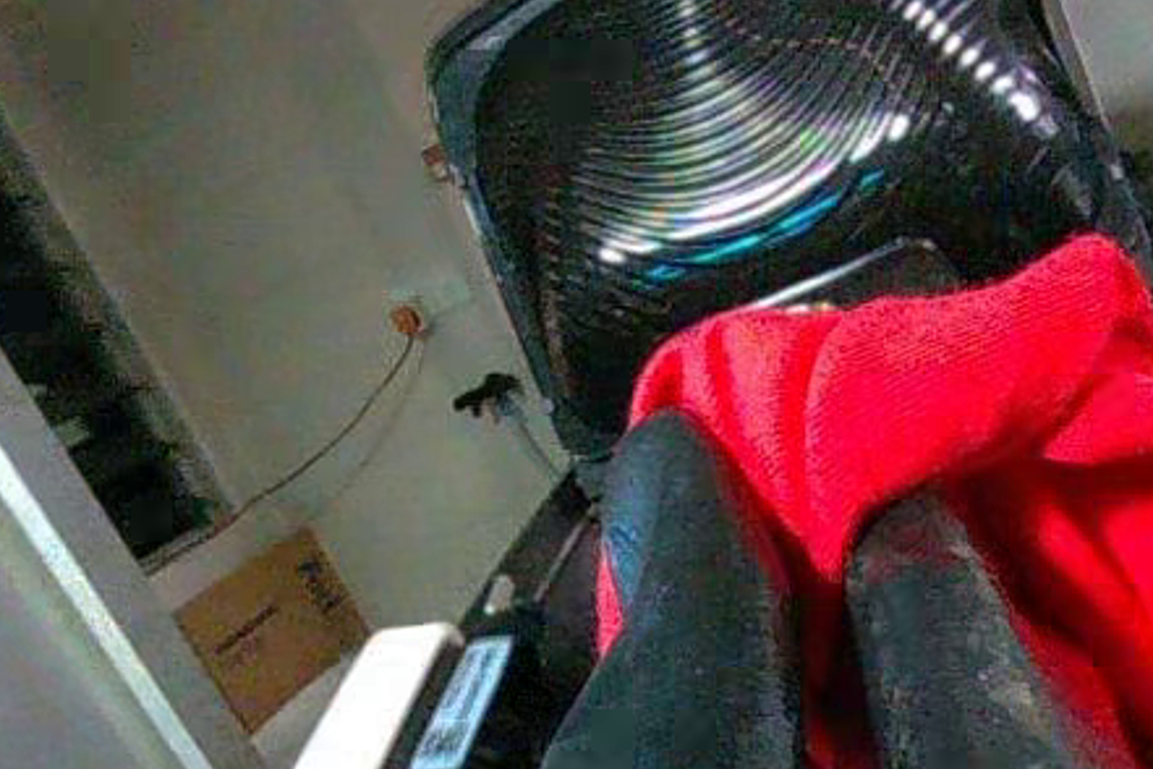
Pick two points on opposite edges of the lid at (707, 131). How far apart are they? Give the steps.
Physical size ≈ 45.7 cm
Edges: (474, 219), (1039, 8)
Size in pixels = sqrt((1039 - 474)^2 + (219 - 8)^2) = 603 px
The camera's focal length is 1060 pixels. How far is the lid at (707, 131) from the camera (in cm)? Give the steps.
Depth = focal length * physical size / size in pixels = 1060 * 45.7 / 603 = 80.3 cm
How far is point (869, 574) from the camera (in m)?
0.075
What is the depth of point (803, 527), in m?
0.080
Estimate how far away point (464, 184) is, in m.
0.867
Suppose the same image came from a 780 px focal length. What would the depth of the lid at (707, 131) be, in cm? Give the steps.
Depth = focal length * physical size / size in pixels = 780 * 45.7 / 603 = 59.1 cm
